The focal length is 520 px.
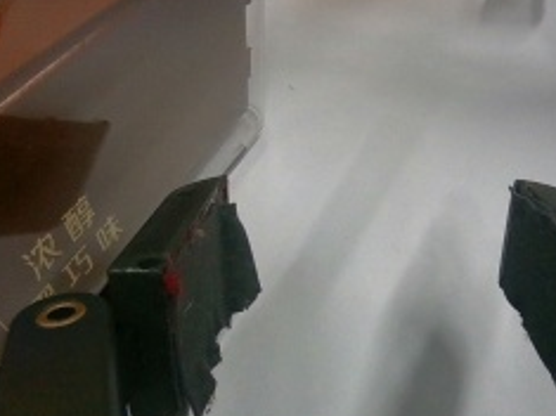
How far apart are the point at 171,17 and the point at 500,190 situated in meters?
0.100

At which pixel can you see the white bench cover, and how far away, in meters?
[483,83], 0.169 meters

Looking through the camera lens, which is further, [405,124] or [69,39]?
[405,124]

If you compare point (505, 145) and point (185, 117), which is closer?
point (185, 117)

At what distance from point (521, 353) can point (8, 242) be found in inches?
4.21

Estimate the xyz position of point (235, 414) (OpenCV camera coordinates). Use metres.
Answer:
(-0.009, 0.043, 0.107)

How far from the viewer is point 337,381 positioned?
0.365ft

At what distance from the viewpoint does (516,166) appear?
14.8 centimetres

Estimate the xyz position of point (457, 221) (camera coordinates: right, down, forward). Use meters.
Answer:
(0.049, 0.004, 0.136)

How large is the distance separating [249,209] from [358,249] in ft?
0.100

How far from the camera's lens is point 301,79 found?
16.8 centimetres

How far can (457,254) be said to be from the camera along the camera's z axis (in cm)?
13.0

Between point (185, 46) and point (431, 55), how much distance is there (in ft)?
0.342

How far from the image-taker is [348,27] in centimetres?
18.5

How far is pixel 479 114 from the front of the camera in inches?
6.31

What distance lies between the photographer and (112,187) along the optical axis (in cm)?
10.1

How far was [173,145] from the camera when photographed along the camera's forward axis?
115 millimetres

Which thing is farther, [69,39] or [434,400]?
[434,400]
